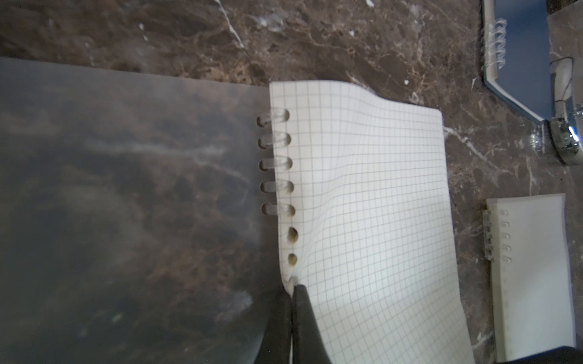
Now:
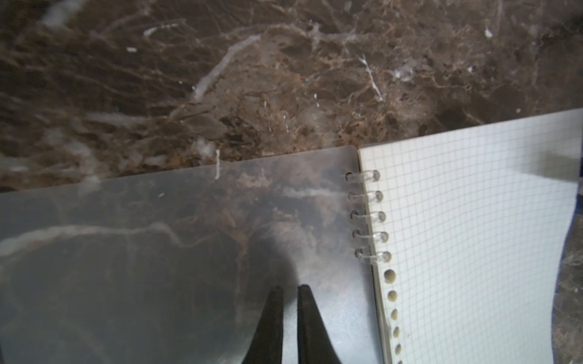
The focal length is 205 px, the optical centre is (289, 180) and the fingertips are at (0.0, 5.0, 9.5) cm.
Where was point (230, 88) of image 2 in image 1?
out of view
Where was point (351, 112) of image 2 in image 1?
[199, 54]
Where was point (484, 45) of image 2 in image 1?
[366, 13]
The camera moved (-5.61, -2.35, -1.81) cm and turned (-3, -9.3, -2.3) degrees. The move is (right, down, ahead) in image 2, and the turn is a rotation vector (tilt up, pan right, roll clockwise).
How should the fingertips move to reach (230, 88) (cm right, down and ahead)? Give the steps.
In image 1: out of view, so can't triangulate
Depth by eye ≈ 9.3 cm
Right of the camera ≈ -2.7 cm
Down from the camera ≈ -3.9 cm
Offset = (right, down, depth) − fingertips = (-2.7, -3.9, 9.3) − (0.0, 5.0, 9.5) = (-2.7, -8.9, -0.2) cm
Between the fingers? no
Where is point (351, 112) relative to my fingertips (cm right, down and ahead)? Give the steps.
In image 1: (199, 54)
Lens distortion: small
Corrected for the turn = (199, 54) rotated by (3, 9.3, 2.3) degrees = (239, 43)
Shift in x = 239 − 351 = -112 px
Pixels from centre = 239 − 289 = -50 px
Depth = (focal length × move right − pixels from centre × move ahead) ÷ shift = (205 × (-5.61) − (-50) × (-1.81)) ÷ (-112) = (-1150.05 − 90.5) ÷ (-112) = -1240.55 ÷ (-112) = 11.1 cm
Right of the camera ≈ 3.4 cm
Down from the camera ≈ -3.5 cm
Offset = (right, down, depth) − fingertips = (3.4, -3.5, 11.1) − (0.0, 5.0, 9.5) = (3.4, -8.5, 1.6) cm
Between the fingers? no
